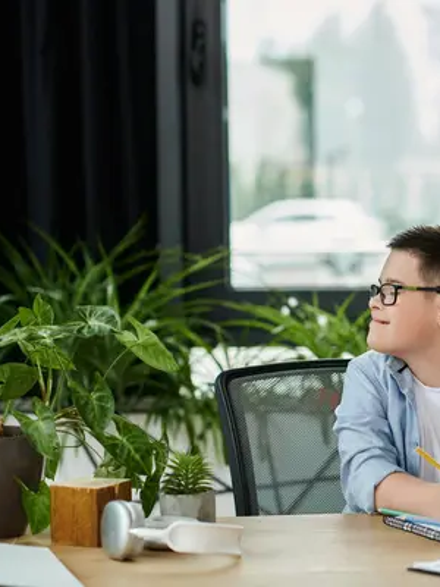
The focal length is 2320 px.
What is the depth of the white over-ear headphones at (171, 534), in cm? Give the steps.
Edge pixels: (100, 530), (242, 530)
Actual size ≈ 20.7 cm
Apparent size = 242 − 100 = 142 px
Distance from the camera = focal length × actual size / apparent size = 2320 × 20.7 / 142 = 338.2 cm
